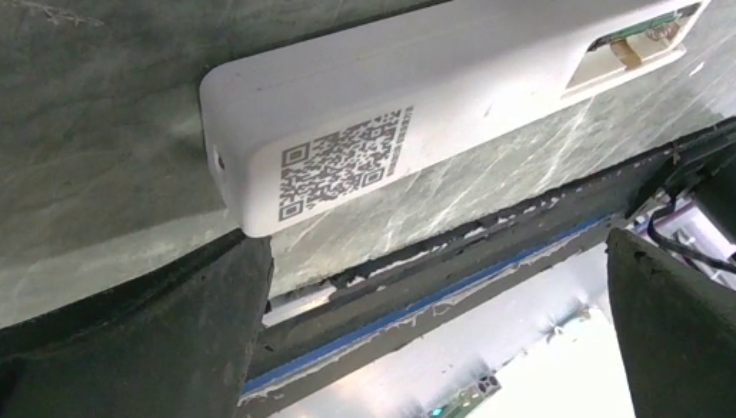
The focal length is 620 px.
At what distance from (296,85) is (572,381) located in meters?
0.945

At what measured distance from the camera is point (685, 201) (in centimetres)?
48.5

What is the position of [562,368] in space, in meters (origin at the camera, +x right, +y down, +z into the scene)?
(0.307, 0.251, 0.954)

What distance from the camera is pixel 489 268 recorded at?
355 mm

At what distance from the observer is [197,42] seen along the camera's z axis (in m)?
0.111

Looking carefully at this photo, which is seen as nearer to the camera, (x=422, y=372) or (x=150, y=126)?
(x=150, y=126)

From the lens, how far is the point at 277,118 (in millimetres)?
110

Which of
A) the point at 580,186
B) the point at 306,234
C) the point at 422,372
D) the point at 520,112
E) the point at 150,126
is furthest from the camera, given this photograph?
the point at 422,372

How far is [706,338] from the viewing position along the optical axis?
0.083m

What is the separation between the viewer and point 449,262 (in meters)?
0.304

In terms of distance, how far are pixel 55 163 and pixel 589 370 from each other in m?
0.951

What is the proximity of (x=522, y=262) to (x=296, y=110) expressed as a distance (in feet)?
0.943

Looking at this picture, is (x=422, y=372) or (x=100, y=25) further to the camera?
(x=422, y=372)

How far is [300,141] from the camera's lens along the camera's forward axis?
0.370 feet

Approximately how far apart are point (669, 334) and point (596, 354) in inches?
36.08

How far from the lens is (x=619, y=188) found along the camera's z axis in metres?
0.386

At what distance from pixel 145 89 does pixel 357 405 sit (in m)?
0.391

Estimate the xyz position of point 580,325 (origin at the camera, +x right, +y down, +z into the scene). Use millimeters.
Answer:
(317, 174, 894)

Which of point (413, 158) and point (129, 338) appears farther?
point (413, 158)

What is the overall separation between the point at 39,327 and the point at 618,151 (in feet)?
0.947

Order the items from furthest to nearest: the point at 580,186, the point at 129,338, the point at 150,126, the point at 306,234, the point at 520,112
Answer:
1. the point at 580,186
2. the point at 306,234
3. the point at 520,112
4. the point at 150,126
5. the point at 129,338

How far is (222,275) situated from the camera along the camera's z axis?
12.6 cm

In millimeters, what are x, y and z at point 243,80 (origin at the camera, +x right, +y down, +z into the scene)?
(-22, -23, 113)
